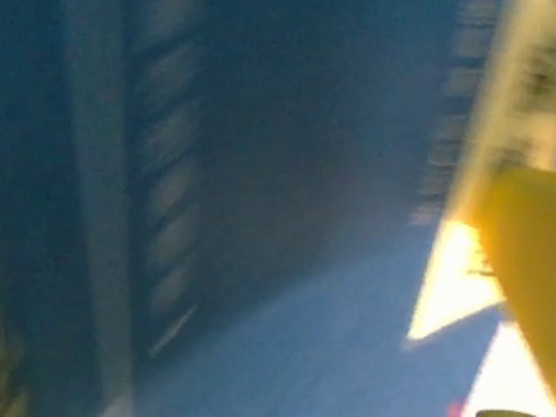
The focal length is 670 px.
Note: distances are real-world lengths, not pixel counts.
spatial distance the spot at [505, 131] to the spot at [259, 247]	0.06 m
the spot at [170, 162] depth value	0.08 m
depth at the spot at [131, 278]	0.08 m
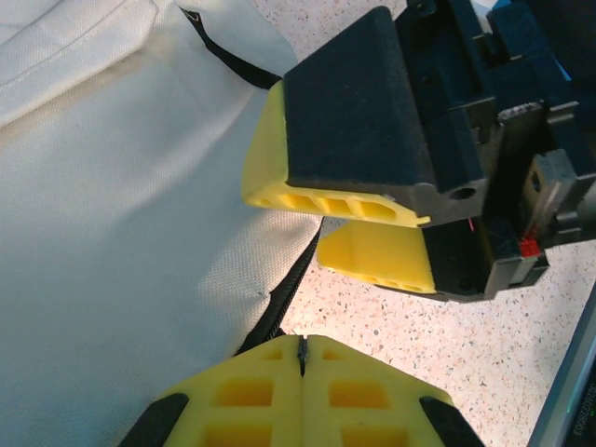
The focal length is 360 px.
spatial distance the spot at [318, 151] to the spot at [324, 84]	0.02 m
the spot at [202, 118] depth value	0.21 m
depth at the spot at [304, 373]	0.07 m
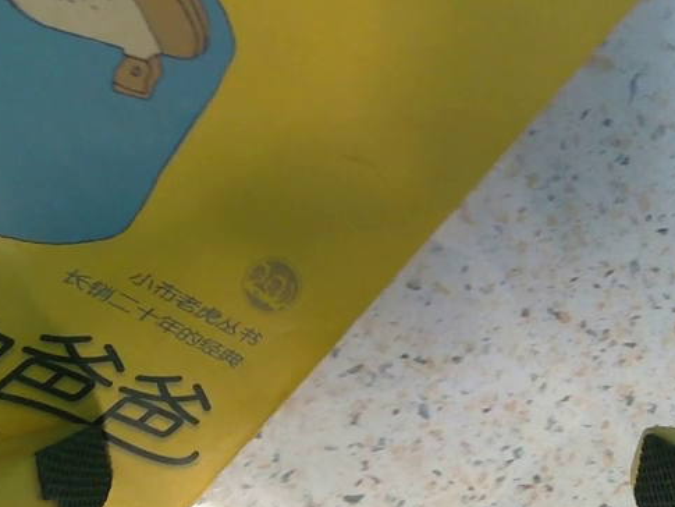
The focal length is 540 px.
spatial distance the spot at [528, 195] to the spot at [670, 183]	0.04 m
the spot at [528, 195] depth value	0.12 m
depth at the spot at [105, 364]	0.10 m
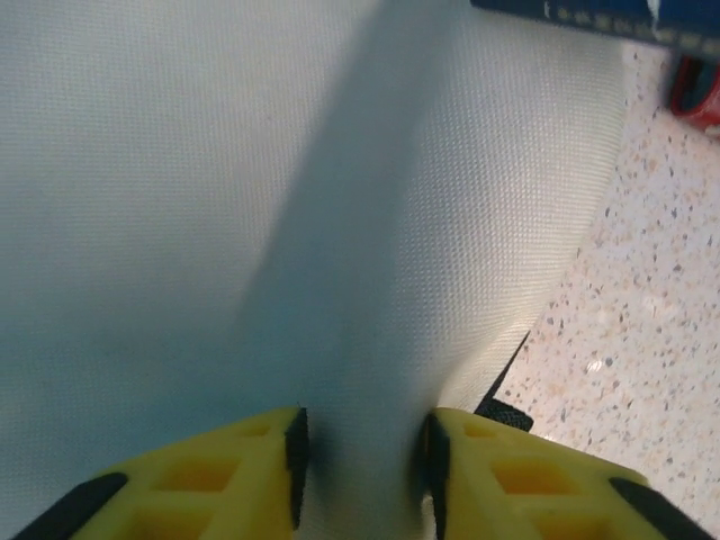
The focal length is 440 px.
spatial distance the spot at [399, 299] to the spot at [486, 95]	0.05 m
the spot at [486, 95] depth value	0.10 m
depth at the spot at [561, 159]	0.10 m
